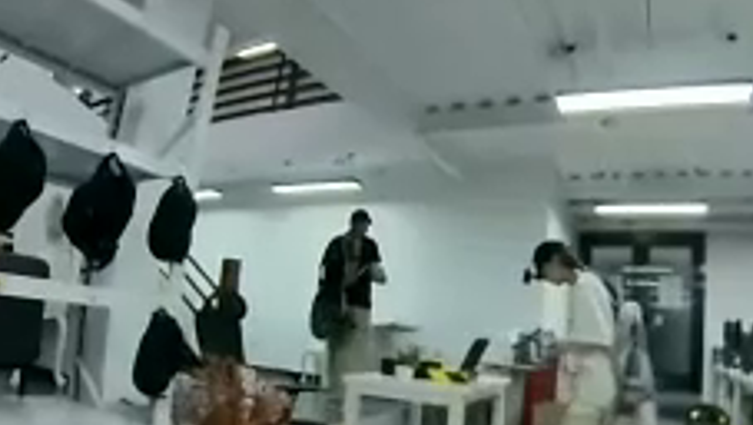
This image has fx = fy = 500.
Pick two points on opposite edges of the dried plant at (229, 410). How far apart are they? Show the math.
Real size ≈ 19.7 cm
Endpoints: (187, 410), (290, 410)
Apparent size = 290 - 187 = 103 px
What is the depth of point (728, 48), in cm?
308.4
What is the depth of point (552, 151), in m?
5.123
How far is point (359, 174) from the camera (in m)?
5.827
